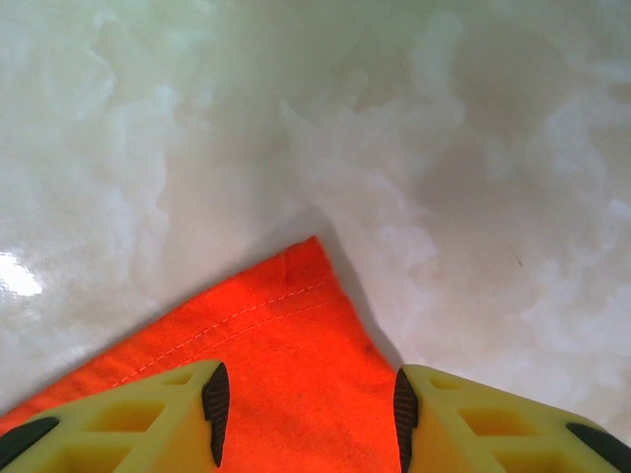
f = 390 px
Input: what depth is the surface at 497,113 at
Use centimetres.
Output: Seen from the camera, the surface at 497,113 lies at a depth of 12.4 cm.
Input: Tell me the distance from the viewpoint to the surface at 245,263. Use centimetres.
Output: The camera depth at the surface at 245,263 is 12.9 cm.
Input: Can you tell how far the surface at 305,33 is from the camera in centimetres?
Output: Relative to the camera, the surface at 305,33 sits at a depth of 11.6 cm.
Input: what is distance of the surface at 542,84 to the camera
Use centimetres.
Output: From the viewpoint of this photo, the surface at 542,84 is 12.3 cm away.
